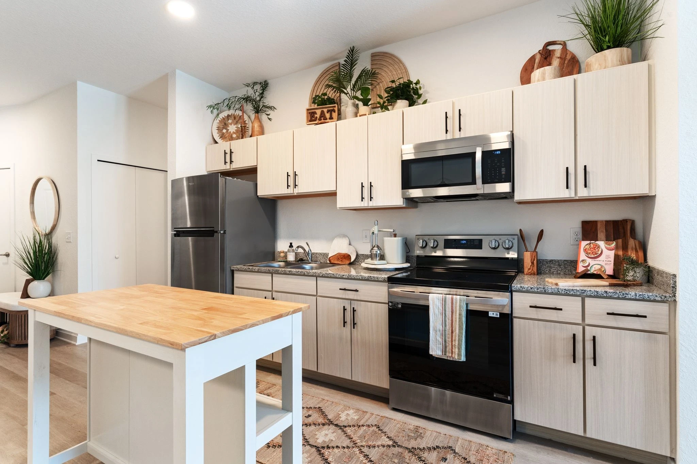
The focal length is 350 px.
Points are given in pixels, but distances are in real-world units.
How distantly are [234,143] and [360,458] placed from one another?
3023 millimetres

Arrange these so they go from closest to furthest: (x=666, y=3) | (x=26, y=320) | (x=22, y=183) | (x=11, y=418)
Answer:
1. (x=666, y=3)
2. (x=11, y=418)
3. (x=26, y=320)
4. (x=22, y=183)

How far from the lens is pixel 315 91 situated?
3451 mm

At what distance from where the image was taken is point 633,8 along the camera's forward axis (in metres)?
2.08

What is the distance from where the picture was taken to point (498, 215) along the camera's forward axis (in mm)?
2627

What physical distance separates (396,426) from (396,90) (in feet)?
7.88

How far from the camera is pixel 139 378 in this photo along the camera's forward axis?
159 cm

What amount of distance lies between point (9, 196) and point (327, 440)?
526 centimetres

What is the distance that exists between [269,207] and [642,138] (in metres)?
3.00

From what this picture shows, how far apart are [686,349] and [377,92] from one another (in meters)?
2.66

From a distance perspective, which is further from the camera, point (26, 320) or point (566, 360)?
point (26, 320)

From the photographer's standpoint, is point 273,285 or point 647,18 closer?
point 647,18

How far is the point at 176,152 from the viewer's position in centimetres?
351

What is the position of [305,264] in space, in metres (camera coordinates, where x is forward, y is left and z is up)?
(3.35, 0.41, -0.31)

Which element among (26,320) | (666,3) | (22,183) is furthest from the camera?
(22,183)

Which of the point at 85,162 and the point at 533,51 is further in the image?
the point at 85,162

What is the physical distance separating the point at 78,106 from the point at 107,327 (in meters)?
3.67

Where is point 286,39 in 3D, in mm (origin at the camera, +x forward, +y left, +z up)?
(2998, 529, 1639)

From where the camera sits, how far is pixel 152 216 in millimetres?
4598

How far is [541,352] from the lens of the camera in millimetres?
1962

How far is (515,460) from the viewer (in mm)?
1849

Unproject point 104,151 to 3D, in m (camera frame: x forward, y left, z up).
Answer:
(4.08, 2.82, 0.94)

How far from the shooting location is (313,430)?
2.14 metres
